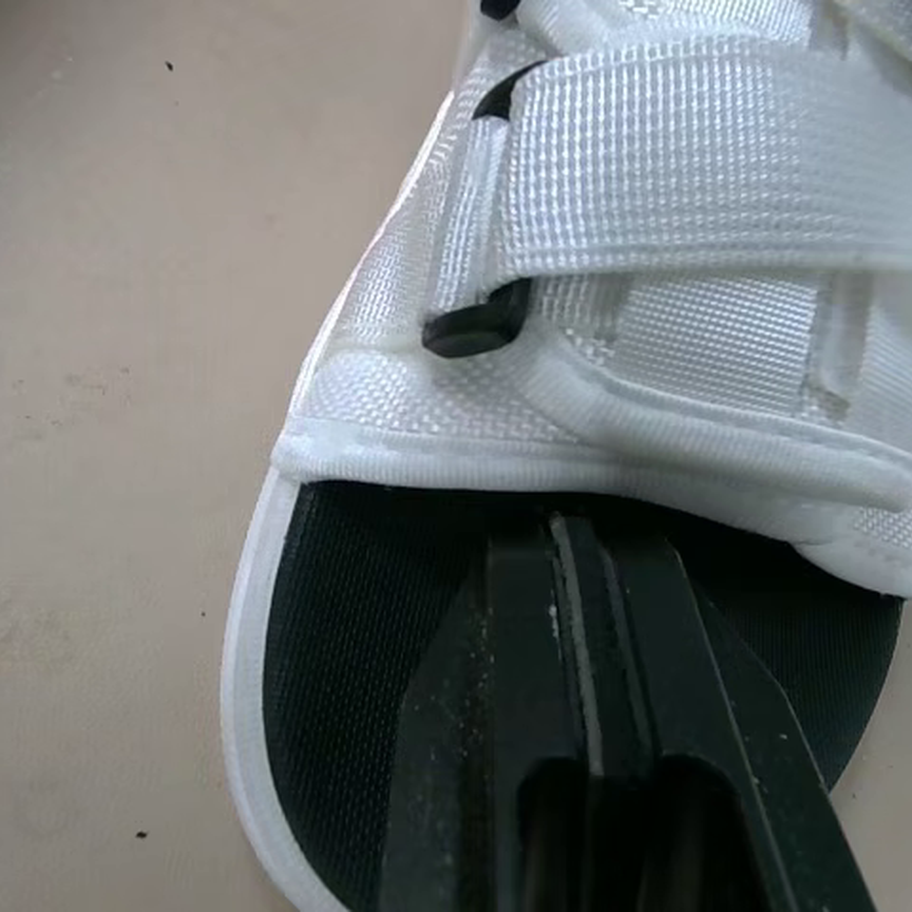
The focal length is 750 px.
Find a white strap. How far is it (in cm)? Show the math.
Position in the image: (702, 152)
Edge pixels: (791, 48), (795, 266)
Size in the image = √((795 - 791)² + (266 - 48)²) = 218 px
Real size ≈ 2.2 cm
Depth = focal length × real size / size in the image = 750 × 2.2 / 218 = 7.6 cm
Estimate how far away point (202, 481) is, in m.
0.110
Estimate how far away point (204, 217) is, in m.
0.129
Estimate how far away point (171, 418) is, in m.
0.113
